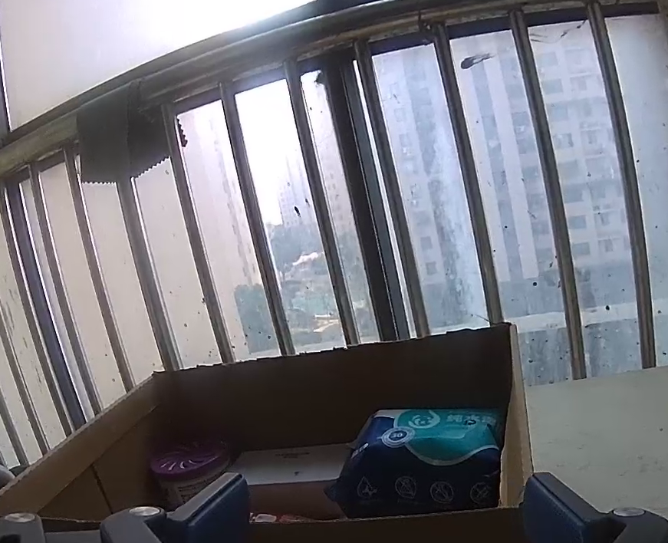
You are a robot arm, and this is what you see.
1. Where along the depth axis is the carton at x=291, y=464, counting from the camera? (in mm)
About 463 mm.
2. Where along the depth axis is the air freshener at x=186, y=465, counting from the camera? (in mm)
About 451 mm.
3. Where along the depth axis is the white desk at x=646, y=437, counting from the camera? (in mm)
About 431 mm.
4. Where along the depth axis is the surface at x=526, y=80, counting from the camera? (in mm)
About 1050 mm.
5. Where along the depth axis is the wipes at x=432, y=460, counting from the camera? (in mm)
About 365 mm.
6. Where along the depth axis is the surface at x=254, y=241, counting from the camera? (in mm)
About 1185 mm.
